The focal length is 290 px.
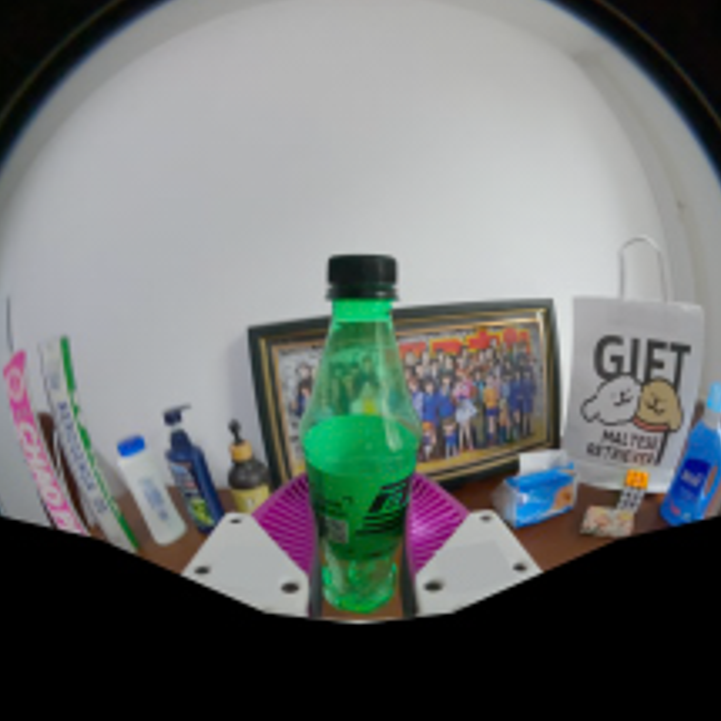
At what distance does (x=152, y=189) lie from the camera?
0.46 meters

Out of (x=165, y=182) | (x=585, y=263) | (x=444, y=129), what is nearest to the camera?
(x=165, y=182)

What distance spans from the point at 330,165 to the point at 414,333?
1.265 feet

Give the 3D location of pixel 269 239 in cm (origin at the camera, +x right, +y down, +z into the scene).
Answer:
(-17.6, -23.5, 51.9)

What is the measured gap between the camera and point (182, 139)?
44.7 centimetres

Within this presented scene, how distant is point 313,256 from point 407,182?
25.3 centimetres

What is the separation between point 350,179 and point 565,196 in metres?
0.59

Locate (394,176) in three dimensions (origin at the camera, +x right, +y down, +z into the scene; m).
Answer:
(0.070, -0.382, 0.520)

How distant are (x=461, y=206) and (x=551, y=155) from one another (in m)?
0.42

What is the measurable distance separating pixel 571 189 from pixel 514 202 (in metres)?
0.27

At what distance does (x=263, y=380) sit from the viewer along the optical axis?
1.611 ft

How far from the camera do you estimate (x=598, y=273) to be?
594 mm

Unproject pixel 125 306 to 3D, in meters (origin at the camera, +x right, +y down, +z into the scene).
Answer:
(-0.540, -0.122, 0.502)

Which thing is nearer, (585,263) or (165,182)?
(165,182)

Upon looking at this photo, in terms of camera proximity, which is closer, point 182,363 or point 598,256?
point 182,363

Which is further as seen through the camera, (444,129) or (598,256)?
(598,256)

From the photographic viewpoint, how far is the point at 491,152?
1.718 ft

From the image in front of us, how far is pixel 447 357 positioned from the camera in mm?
532

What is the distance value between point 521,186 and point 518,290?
0.904ft

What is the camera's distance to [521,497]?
36.6 cm

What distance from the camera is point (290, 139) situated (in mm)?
485

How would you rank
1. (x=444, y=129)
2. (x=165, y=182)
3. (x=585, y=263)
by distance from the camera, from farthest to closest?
1. (x=585, y=263)
2. (x=444, y=129)
3. (x=165, y=182)

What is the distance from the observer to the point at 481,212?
546mm
